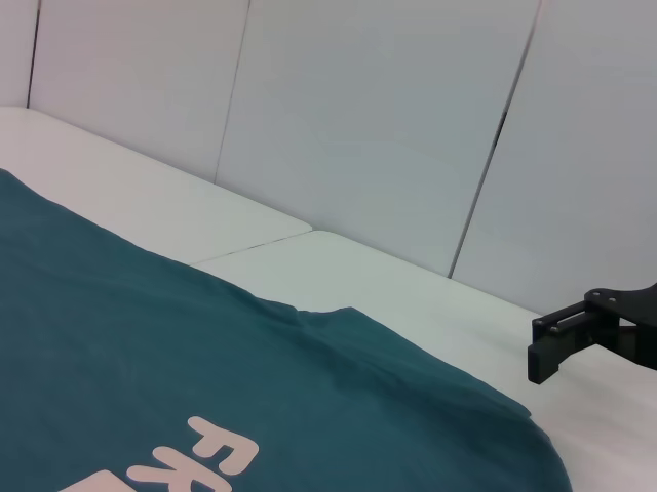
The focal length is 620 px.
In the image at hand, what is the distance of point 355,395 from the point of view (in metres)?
0.450

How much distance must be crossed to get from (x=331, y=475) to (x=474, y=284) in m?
0.491

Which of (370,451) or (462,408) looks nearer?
(370,451)

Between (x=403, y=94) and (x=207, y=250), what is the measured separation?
0.332 m

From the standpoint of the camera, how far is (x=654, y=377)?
667 mm

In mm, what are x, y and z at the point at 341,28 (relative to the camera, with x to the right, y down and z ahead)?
(26, -293, 829)

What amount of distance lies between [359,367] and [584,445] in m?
0.184

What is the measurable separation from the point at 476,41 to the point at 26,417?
64.0cm

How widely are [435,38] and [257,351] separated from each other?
49.2cm

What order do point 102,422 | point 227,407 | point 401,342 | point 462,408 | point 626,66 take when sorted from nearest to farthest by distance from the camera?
point 102,422 < point 227,407 < point 462,408 < point 401,342 < point 626,66

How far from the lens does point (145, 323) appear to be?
1.550 feet

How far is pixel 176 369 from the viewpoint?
1.389ft

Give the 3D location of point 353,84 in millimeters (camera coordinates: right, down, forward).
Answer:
(42, -221, 834)

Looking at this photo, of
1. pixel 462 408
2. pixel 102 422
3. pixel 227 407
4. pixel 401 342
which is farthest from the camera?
pixel 401 342

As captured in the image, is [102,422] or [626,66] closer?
[102,422]

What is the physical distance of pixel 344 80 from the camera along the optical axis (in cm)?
83.9

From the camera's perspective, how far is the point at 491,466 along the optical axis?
408mm

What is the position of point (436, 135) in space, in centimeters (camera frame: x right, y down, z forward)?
(14.6, -14.6, 79.6)

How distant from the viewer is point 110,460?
325 millimetres

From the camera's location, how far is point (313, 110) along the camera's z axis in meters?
0.866

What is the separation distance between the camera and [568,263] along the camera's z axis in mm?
754

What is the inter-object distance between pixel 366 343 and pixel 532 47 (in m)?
0.423

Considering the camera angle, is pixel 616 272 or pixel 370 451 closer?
pixel 370 451
